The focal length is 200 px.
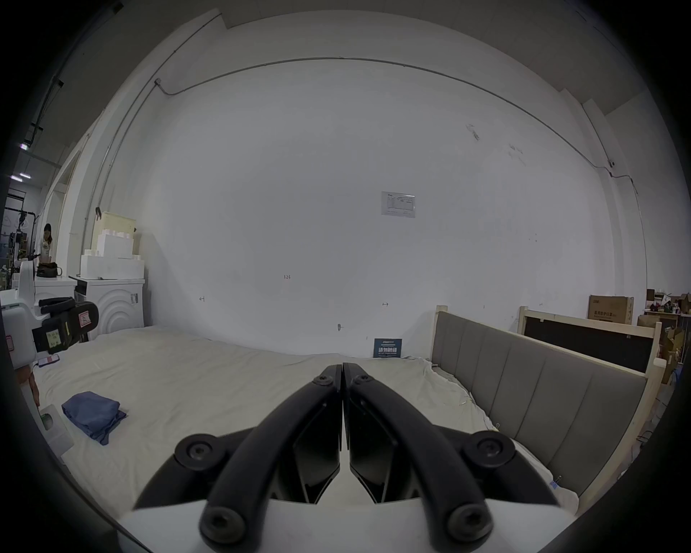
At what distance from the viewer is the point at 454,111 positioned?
49.48 inches

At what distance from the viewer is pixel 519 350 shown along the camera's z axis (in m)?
0.447

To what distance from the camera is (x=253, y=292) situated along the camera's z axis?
121.9 centimetres

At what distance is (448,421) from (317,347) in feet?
2.880

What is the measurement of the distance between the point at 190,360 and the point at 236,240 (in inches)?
31.56

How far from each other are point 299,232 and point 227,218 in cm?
54.1

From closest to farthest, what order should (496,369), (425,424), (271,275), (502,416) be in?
(425,424)
(502,416)
(496,369)
(271,275)

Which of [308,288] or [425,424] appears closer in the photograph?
[425,424]

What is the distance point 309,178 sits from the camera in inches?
48.69

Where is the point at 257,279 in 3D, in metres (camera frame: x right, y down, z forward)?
(-0.558, 0.017, 1.221)

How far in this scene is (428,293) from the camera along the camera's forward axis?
1.227 m

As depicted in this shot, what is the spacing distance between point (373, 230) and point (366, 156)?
0.542 meters

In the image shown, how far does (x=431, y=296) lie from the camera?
122.7 cm

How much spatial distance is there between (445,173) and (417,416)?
158.9cm

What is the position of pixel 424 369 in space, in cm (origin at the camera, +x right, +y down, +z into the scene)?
(39.4, 46.3, 90.5)

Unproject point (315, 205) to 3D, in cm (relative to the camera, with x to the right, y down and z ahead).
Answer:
(-19.2, -45.6, 123.4)

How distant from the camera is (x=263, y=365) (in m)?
0.918

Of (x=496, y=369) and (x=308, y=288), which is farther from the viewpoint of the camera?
(x=308, y=288)

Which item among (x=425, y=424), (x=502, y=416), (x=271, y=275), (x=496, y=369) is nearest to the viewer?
(x=425, y=424)

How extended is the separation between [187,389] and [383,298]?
1114mm

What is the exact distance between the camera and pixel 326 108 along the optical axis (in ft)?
4.096

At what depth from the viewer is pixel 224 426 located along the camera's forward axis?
0.431 meters

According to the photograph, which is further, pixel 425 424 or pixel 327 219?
pixel 327 219
